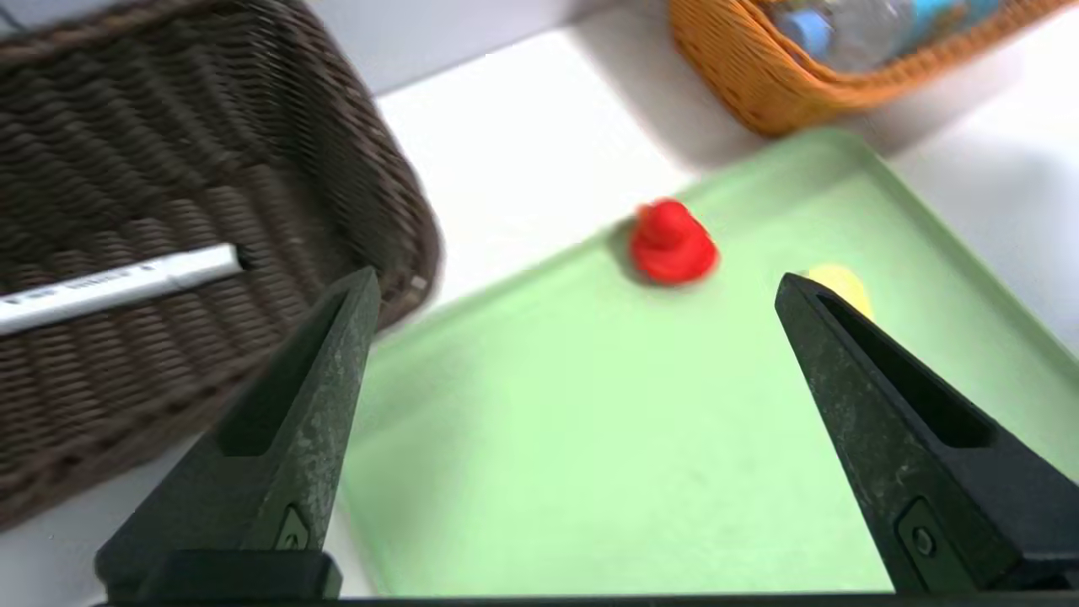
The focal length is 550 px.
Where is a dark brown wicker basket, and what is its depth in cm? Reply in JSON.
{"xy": [169, 152], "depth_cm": 28.9}
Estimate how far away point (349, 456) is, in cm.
27.9
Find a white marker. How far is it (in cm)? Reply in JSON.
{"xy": [119, 285], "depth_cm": 27.1}
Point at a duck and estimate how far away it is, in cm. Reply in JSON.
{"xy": [671, 243], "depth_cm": 30.1}
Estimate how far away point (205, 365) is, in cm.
27.7
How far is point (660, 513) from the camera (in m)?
0.272
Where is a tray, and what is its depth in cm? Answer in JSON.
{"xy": [590, 472], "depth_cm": 27.9}
